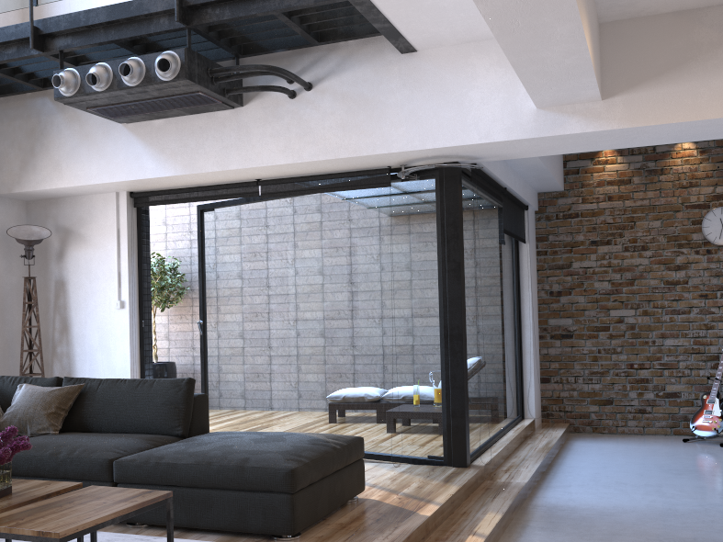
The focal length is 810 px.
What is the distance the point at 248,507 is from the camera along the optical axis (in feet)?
12.3

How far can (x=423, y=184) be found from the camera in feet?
18.7

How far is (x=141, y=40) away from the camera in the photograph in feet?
17.2

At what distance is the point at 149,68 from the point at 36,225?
210 cm

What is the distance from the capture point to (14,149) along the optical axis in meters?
6.17

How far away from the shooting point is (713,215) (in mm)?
7829

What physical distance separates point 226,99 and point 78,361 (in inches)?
99.5

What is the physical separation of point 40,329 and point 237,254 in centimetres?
171

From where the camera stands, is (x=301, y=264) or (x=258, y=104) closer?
(x=258, y=104)

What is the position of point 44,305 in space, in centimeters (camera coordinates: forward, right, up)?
(651, -258, -28)

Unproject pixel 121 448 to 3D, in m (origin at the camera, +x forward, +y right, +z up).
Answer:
(4.24, -1.27, -0.94)

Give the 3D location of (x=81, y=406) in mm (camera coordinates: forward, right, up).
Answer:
(4935, -1733, -837)

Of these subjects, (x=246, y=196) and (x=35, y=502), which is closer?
(x=35, y=502)

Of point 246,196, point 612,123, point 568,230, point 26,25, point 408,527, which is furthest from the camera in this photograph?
point 568,230

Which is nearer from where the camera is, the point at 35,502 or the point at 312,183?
the point at 35,502

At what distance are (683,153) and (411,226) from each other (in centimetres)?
360

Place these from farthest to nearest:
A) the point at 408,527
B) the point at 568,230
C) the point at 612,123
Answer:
the point at 568,230 > the point at 612,123 > the point at 408,527

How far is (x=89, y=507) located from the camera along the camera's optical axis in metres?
2.92

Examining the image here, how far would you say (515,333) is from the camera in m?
7.81

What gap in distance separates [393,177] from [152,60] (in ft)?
6.08

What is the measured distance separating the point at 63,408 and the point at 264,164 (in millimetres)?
2023

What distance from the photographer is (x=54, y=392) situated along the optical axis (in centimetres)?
490

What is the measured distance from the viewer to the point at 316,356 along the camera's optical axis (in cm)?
624
